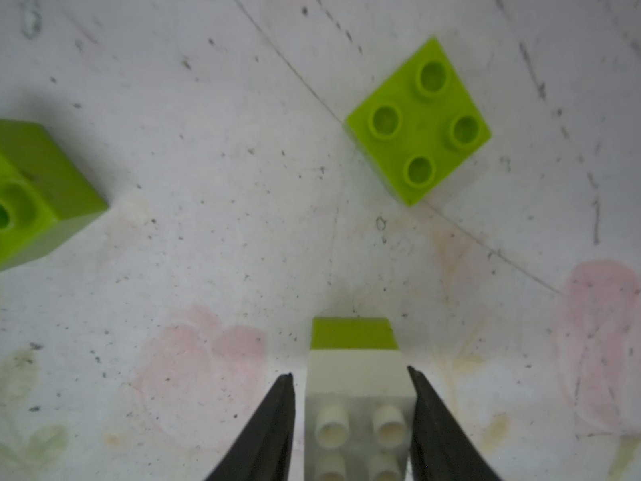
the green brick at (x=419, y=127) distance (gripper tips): 8.5 centimeters
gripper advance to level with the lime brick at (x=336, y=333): 1.4 centimeters
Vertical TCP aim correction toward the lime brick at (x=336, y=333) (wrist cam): up
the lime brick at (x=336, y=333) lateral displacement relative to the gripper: left 0.5 centimeters
